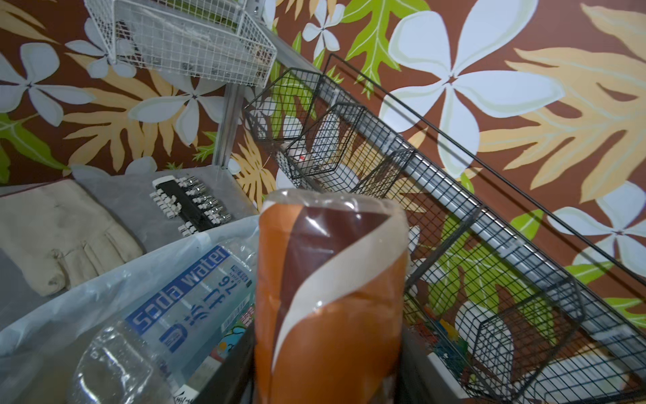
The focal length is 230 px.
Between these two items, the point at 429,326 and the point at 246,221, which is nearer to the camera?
the point at 246,221

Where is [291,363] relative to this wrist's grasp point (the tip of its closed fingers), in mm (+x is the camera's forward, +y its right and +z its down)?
(-30, -8, -7)

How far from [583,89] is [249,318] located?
1.362 ft

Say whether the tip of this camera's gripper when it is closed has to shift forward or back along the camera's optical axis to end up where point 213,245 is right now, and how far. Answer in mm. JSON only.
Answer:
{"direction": "forward", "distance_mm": 115}

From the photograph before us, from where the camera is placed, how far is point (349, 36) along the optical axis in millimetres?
402

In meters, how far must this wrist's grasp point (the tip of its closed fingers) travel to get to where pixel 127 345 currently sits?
0.136

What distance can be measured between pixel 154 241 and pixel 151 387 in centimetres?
42.9

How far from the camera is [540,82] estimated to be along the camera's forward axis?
26.0cm

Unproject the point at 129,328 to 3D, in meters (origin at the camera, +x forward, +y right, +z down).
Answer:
(0.148, -0.127, 0.078)

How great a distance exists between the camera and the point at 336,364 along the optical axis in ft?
0.205

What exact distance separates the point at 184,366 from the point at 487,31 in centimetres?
44.3

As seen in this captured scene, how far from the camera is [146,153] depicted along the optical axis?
602mm

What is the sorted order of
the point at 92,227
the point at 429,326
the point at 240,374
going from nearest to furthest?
the point at 240,374
the point at 429,326
the point at 92,227

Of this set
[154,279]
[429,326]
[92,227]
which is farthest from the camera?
[92,227]

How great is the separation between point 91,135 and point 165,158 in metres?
0.161

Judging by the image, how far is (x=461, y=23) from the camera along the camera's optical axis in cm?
29.6

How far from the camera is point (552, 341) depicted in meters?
0.299

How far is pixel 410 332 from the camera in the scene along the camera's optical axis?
0.272ft

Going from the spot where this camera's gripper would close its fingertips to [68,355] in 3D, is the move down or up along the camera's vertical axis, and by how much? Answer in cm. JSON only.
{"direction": "down", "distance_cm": 4.2}

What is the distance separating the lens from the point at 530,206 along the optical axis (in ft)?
0.941

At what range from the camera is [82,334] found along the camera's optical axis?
0.485 feet

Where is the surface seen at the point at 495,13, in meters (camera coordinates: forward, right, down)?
(0.273, 0.209, -0.212)

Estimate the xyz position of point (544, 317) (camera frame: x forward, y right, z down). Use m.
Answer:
(0.300, 0.294, 0.145)

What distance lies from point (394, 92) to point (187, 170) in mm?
594

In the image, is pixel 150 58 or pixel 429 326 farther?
pixel 150 58

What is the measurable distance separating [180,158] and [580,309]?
86.4cm

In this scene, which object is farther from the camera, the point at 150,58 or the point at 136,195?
the point at 136,195
